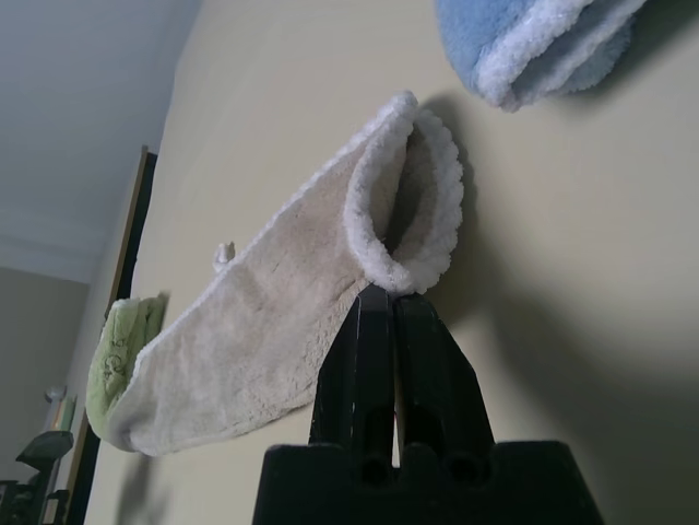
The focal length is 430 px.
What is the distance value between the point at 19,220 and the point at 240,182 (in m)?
1.726

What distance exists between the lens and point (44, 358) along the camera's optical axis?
1.761 meters

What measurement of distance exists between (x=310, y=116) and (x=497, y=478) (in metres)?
0.276

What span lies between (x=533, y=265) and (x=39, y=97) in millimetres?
1477

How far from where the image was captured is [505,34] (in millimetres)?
98

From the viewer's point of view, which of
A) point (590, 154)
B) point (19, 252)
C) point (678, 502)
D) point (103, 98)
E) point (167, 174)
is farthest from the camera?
point (19, 252)

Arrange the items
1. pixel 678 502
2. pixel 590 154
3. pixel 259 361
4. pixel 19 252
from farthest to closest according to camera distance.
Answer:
pixel 19 252
pixel 259 361
pixel 590 154
pixel 678 502

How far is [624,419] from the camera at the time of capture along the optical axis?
9.6 centimetres

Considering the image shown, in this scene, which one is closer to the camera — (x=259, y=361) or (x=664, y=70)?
(x=664, y=70)

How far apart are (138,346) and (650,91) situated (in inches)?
21.12

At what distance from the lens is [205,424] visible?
277 mm

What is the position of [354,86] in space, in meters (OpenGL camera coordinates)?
(0.006, 0.106, -0.252)

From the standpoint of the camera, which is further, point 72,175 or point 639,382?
point 72,175

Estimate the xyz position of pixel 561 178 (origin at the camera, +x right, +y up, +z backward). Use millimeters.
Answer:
(63, 25, -124)

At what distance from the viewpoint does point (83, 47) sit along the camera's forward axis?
3.490 feet

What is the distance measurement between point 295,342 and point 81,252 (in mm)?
2054

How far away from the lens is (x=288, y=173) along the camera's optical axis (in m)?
0.304

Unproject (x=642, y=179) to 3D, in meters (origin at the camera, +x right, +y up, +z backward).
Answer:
(0.074, 0.021, -0.105)

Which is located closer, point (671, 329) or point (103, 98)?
point (671, 329)

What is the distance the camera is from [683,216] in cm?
9.6

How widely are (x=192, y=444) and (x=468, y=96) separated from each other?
0.285 m

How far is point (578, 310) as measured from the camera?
0.110 meters

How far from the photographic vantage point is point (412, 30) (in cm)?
21.4
